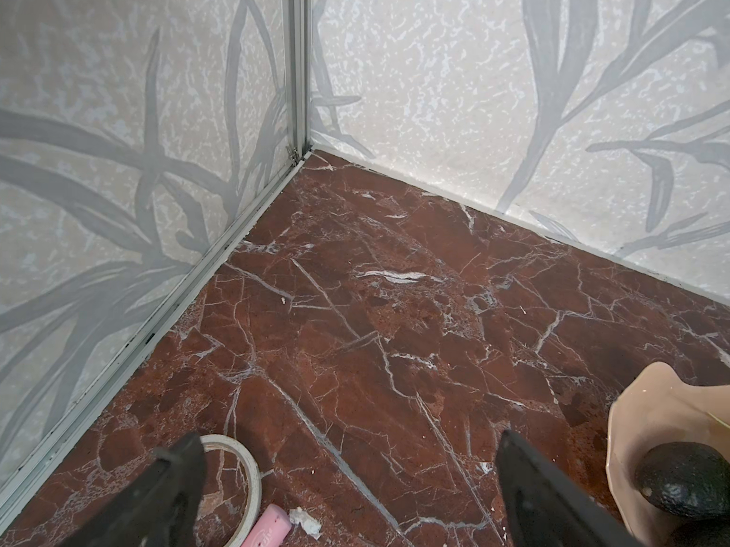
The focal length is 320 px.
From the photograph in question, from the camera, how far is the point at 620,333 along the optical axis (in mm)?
451

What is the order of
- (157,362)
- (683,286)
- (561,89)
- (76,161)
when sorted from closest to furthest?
(76,161) → (157,362) → (561,89) → (683,286)

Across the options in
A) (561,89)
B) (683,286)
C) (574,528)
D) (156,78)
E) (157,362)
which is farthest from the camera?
(683,286)

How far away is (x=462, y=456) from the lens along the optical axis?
1.102 ft

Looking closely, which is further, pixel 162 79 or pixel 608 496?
pixel 608 496

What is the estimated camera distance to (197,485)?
0.291 feet

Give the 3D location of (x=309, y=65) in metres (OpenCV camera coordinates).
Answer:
(-0.092, -0.318, 0.511)

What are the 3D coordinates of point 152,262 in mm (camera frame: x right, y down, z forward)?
(-265, -13, 383)

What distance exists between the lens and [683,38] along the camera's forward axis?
0.36m

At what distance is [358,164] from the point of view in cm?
57.8

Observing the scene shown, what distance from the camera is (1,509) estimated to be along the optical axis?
0.29m

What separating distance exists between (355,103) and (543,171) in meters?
0.32

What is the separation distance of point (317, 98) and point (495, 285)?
414mm

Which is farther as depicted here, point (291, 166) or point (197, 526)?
point (291, 166)

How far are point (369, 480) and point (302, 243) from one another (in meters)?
0.28

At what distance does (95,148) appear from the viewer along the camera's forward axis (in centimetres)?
27.1

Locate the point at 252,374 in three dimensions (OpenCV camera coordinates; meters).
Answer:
(-0.124, 0.104, 0.344)

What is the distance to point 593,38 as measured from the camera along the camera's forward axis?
0.39 metres

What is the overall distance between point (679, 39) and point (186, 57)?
1.766 feet

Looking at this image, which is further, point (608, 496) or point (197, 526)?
point (608, 496)

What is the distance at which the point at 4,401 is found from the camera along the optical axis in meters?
0.27
